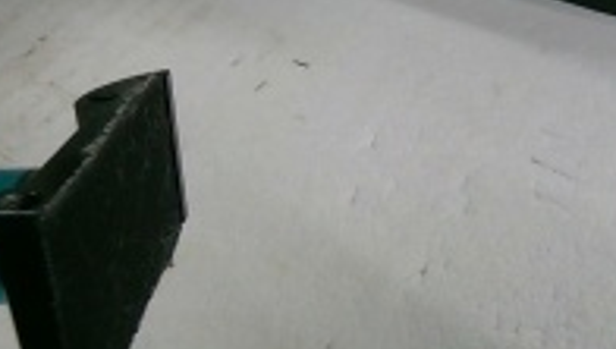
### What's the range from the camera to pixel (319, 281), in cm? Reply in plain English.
The depth of pixel (319, 281) is 16.0 cm.

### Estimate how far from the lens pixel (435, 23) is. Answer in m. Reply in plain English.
The depth of pixel (435, 23) is 0.210 m.

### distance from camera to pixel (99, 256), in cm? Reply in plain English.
From where the picture was taken, pixel (99, 256) is about 8.3 cm away.

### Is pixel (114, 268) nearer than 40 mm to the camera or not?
no

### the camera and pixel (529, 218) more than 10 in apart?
no

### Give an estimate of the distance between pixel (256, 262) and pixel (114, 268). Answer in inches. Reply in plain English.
As the crow flies, pixel (256, 262) to pixel (114, 268) is 3.1 in.

